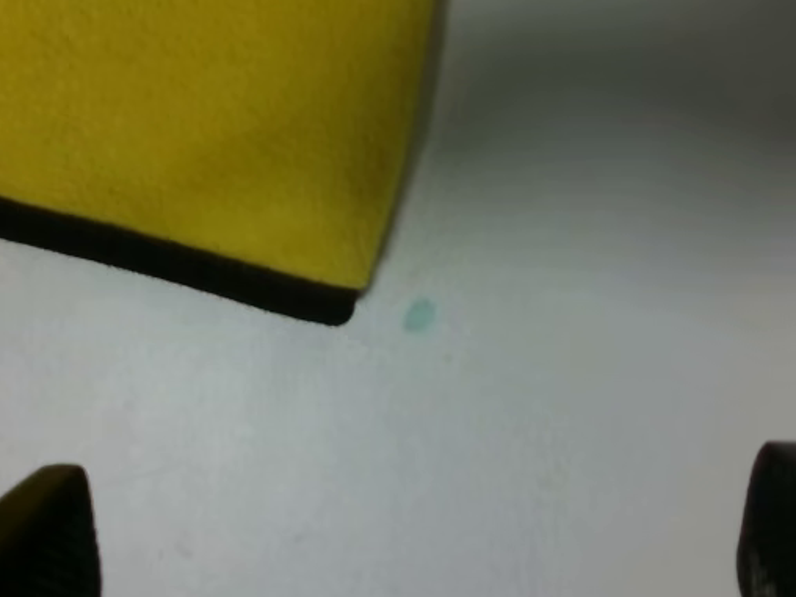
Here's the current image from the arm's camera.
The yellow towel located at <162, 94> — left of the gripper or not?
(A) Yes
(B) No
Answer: (A)
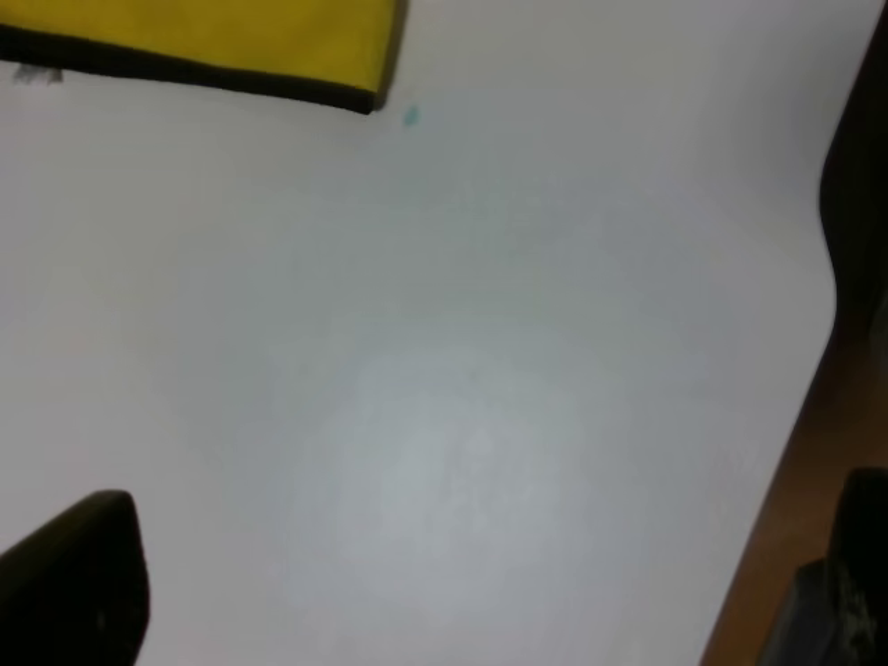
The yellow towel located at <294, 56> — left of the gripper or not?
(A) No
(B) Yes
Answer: (B)
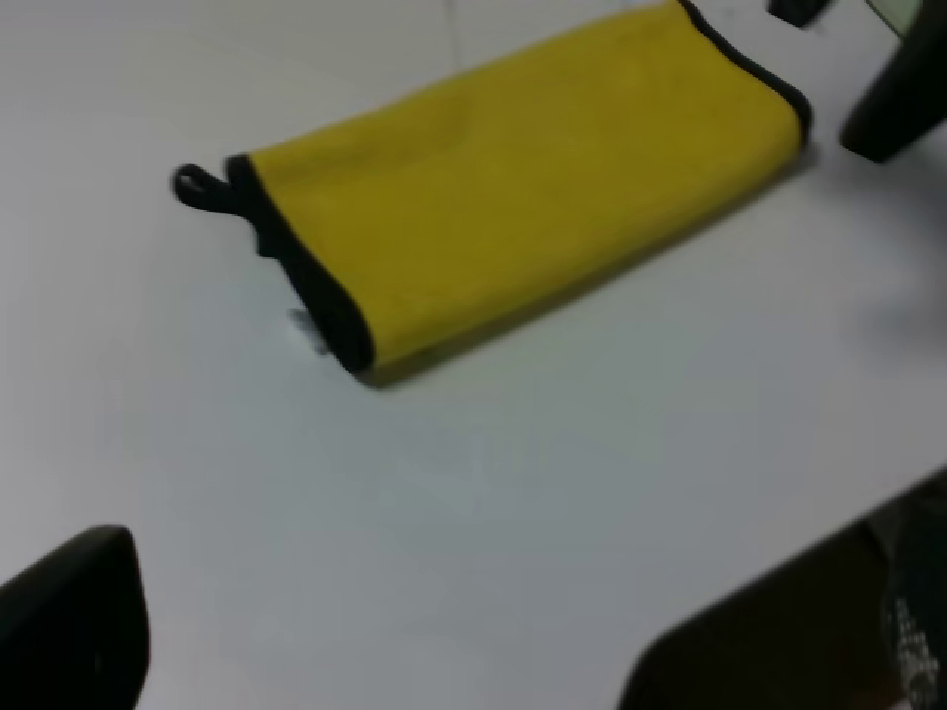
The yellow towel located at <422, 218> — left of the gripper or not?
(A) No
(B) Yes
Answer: (B)
